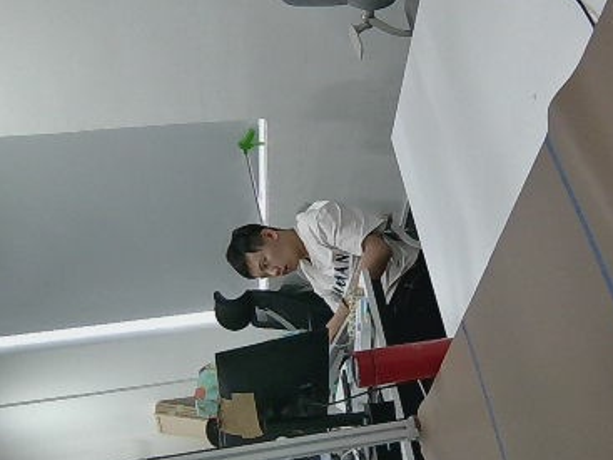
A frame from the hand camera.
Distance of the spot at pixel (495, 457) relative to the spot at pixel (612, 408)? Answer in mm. Roughly 361 mm.
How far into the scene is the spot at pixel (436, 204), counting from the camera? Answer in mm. Roughly 1523 mm.
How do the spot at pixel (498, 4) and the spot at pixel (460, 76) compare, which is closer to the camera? The spot at pixel (498, 4).
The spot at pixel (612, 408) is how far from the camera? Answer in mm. Roughly 700 mm.
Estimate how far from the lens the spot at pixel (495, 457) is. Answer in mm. Roughly 1030 mm.
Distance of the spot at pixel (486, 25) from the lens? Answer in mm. Roughly 1179 mm.
